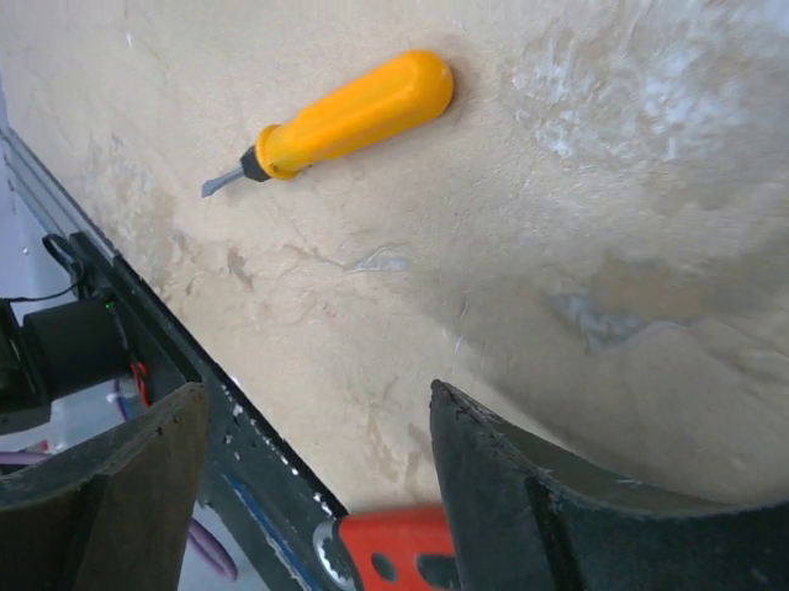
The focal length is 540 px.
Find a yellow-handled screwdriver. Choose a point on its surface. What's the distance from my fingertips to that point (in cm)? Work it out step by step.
Where the fingertips would meet: pixel (316, 397), depth ≈ 14.8 cm
Yellow-handled screwdriver: pixel (395, 99), depth ≈ 13.7 cm
Forward = object depth - fingertip depth = 13.7 - 14.8 = -1.1 cm
Right of the fingertips ≈ 2.0 cm
Down from the fingertips ≈ -7.9 cm
Total distance = √(forward² + right² + down²) = √((-1.1)² + 2.0² + (-7.9)²) = 8.2 cm
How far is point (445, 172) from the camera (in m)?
0.15
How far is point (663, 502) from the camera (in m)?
0.07
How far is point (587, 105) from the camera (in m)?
0.12
